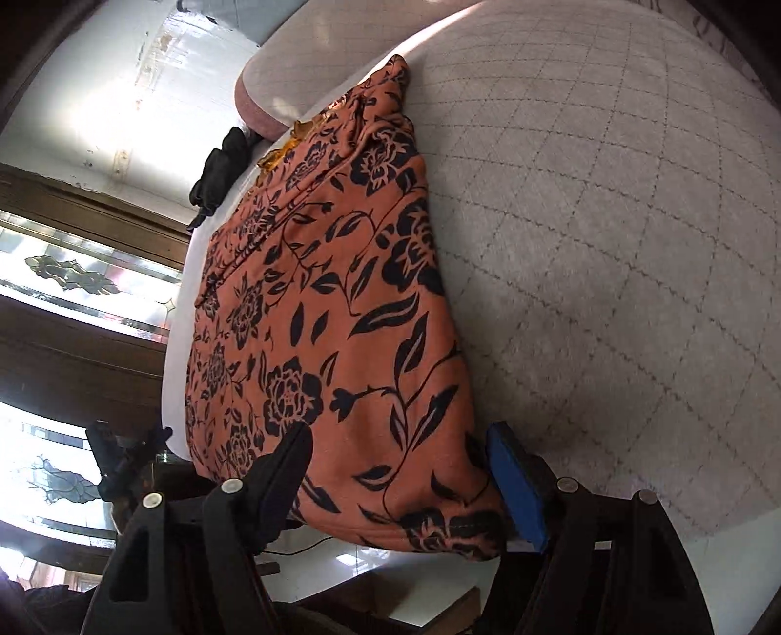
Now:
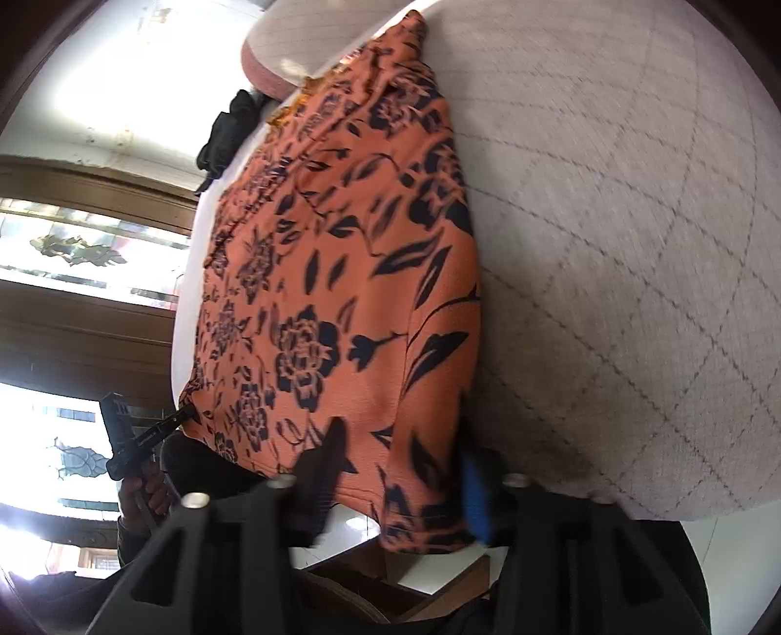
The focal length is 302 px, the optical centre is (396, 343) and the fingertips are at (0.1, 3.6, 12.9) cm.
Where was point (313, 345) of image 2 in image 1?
[298, 394]
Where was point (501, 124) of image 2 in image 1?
[471, 183]
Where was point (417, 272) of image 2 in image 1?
[392, 333]
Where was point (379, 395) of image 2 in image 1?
[358, 443]
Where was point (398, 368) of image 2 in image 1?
[375, 421]
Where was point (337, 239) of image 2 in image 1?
[320, 294]
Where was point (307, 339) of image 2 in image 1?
[293, 388]
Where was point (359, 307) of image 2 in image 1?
[339, 362]
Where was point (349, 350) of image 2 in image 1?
[331, 402]
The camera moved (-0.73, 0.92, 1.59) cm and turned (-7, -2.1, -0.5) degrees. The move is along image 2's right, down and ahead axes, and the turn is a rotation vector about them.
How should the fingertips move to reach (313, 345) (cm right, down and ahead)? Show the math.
Same point in image 1: (298, 394)
Lens distortion: too large to triangulate
Estimated depth ≈ 19.1 cm
Right of the camera ≈ -5.4 cm
Down from the camera ≈ 0.1 cm
Offset = (right, down, depth) - fingertips = (-5.4, 0.1, 19.1) - (0.1, 3.6, 12.9) = (-5.5, -3.5, 6.2) cm
Would the fingertips close on that exact spot? no
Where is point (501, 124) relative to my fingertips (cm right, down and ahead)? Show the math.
Same point in image 1: (471, 183)
Lens distortion: too large to triangulate
Estimated depth ≈ 13.0 cm
Right of the camera ≈ 6.0 cm
Down from the camera ≈ -12.5 cm
Offset = (right, down, depth) - fingertips = (6.0, -12.5, 13.0) - (0.1, 3.6, 12.9) = (5.9, -16.1, 0.1) cm
Would the fingertips close on that exact spot? no
